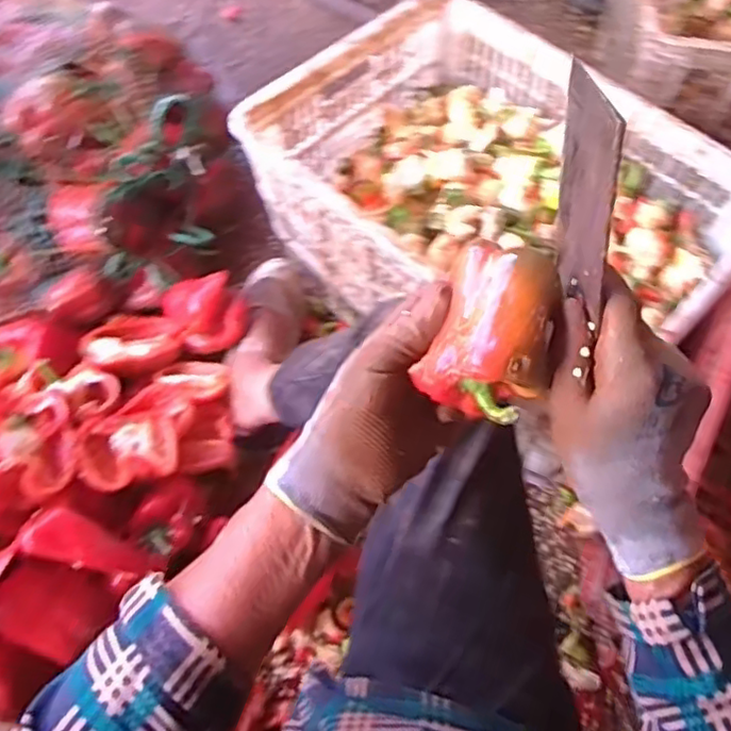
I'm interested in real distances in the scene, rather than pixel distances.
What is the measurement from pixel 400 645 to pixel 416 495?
107mm

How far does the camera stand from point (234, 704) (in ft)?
1.252

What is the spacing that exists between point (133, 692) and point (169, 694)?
0.018 meters

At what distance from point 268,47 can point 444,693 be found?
111.0cm

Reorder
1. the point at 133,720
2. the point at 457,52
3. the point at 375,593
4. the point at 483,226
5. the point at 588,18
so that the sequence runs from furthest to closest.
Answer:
1. the point at 588,18
2. the point at 457,52
3. the point at 483,226
4. the point at 375,593
5. the point at 133,720

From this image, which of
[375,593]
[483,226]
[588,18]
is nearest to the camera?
[375,593]

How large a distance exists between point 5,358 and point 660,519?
789 mm

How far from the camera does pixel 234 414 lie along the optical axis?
0.851m

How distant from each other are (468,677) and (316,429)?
22.9cm

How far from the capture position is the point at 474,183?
789 mm

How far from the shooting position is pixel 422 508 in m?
0.497

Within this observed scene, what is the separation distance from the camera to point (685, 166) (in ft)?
2.389

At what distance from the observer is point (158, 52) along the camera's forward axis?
0.885 meters

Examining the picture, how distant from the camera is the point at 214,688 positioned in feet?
1.205

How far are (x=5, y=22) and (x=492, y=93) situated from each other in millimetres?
650

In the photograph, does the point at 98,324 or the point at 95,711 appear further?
the point at 98,324

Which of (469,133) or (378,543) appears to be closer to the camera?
(378,543)

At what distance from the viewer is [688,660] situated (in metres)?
0.345

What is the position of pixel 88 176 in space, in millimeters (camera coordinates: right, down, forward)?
(-365, -258, 896)

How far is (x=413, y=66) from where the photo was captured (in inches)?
35.18

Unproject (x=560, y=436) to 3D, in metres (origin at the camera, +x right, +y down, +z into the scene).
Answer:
(0.106, 0.037, 0.355)

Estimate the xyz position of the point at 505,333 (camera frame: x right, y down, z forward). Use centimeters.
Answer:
(7.3, -1.8, 33.4)

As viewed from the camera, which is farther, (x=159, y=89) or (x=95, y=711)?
(x=159, y=89)
